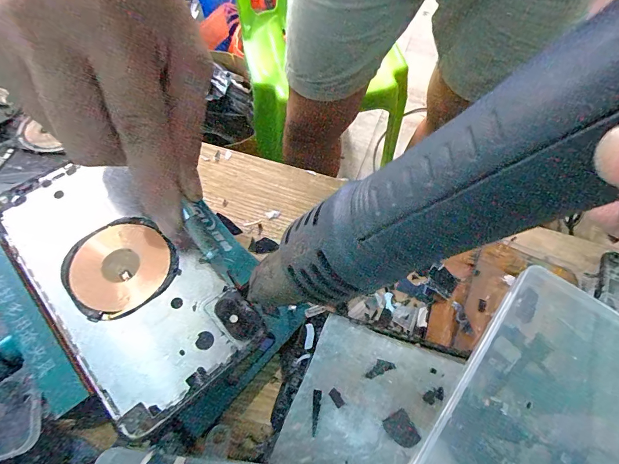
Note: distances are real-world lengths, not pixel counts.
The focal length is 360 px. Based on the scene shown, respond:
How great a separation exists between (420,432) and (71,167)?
24.4cm

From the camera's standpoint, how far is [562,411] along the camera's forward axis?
7.59 inches

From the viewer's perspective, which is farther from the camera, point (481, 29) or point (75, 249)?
point (481, 29)

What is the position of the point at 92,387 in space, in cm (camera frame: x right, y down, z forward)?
(-9.6, 6.9, 16.8)

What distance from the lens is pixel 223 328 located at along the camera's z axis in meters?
0.182

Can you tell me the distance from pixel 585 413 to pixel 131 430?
0.231m

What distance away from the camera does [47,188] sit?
212mm

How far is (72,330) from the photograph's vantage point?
0.179 metres

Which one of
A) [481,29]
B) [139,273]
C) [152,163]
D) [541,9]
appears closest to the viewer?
[152,163]

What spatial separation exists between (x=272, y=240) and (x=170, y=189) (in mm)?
114

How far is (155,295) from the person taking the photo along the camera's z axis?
188 millimetres

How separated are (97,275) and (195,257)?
4.8 centimetres

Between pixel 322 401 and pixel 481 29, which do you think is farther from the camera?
pixel 481 29

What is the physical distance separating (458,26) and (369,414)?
520 mm

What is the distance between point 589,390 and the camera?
0.198 meters

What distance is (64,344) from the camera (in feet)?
0.577

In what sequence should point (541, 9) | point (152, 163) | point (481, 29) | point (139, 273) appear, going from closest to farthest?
point (152, 163), point (139, 273), point (541, 9), point (481, 29)

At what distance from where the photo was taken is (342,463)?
0.614ft

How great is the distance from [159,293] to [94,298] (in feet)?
0.098

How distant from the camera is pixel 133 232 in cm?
20.2

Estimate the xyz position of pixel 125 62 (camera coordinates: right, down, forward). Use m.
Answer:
(-0.076, -0.070, 0.156)

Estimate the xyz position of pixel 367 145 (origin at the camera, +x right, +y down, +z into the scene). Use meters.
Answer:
(0.204, -0.301, 1.261)

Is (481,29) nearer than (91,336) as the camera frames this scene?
No
